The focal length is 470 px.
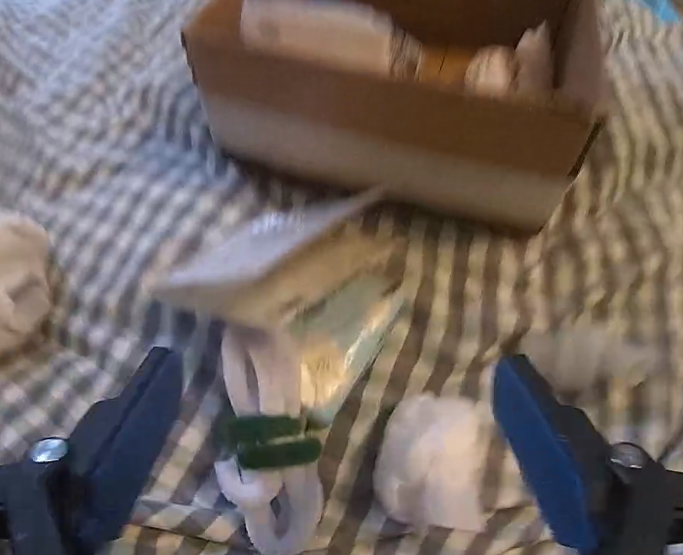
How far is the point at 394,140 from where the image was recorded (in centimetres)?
22.4

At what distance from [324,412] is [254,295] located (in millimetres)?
57

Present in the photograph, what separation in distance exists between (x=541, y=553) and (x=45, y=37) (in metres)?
0.568

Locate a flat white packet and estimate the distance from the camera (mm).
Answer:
[264,266], 178 mm

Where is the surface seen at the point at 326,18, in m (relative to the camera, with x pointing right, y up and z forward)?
(-0.007, 0.126, 0.207)

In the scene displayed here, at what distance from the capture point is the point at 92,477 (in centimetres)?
6.6

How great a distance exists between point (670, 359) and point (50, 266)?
0.347 m

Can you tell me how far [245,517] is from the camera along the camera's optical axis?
0.554ft

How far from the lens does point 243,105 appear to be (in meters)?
0.239

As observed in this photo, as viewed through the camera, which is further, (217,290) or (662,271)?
(662,271)

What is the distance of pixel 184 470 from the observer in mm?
193

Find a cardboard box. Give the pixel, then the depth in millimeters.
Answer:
(387,143), 228 millimeters

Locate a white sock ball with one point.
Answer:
(437, 462)

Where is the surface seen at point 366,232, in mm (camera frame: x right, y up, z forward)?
(14, 25, 260)

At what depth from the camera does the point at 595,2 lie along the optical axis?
0.715 ft

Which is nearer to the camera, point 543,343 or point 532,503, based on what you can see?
point 532,503

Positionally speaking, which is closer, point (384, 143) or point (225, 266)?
point (225, 266)

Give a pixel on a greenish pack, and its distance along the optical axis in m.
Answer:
(353, 328), 0.208 m

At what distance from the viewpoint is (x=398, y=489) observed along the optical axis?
0.166 metres

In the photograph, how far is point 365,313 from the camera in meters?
0.213

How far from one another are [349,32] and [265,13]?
48 mm
